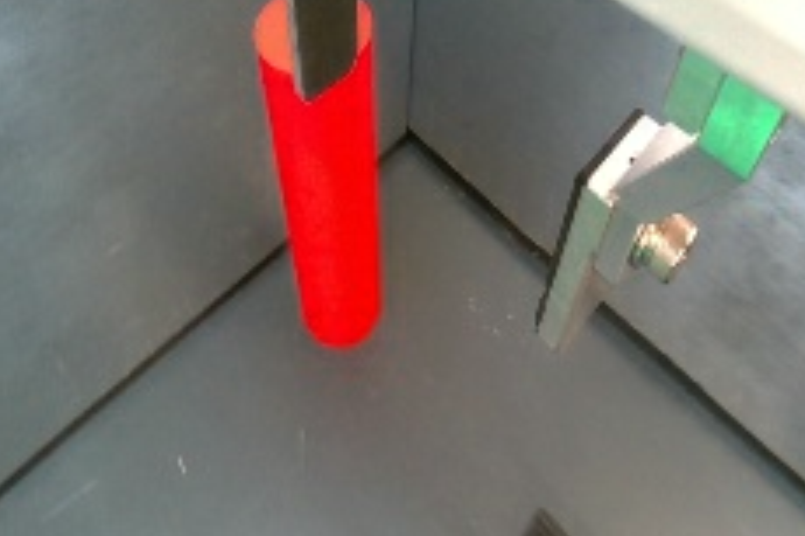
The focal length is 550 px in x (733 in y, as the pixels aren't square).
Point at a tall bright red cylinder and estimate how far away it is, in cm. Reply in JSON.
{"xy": [327, 148], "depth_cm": 23.9}
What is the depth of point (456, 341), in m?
0.338
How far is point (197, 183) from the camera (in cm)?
33.3
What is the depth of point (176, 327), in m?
0.330
